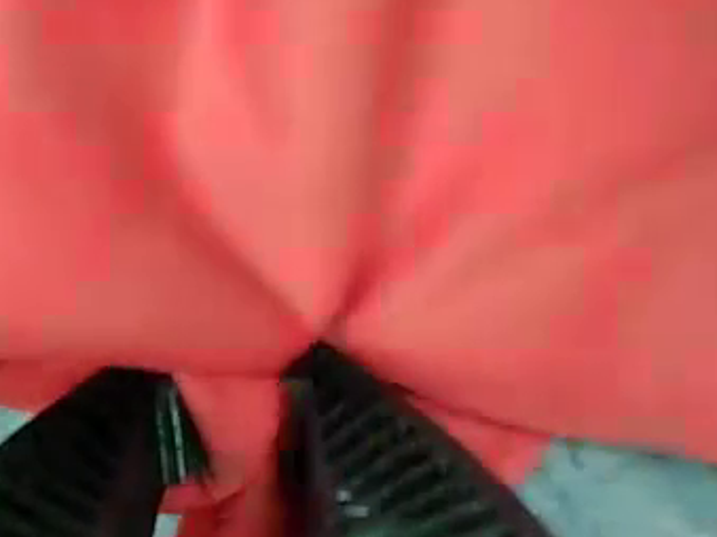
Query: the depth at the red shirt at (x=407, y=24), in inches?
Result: 4 inches or so.
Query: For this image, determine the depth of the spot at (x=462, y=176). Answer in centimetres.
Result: The depth is 11 centimetres.
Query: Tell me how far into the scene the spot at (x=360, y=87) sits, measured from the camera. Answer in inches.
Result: 4 inches.
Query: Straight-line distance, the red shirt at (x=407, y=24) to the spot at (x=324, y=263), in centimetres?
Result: approx 3 centimetres
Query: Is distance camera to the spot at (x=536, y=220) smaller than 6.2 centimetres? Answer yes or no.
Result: no
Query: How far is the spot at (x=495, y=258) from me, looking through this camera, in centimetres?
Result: Looks like 11 centimetres.
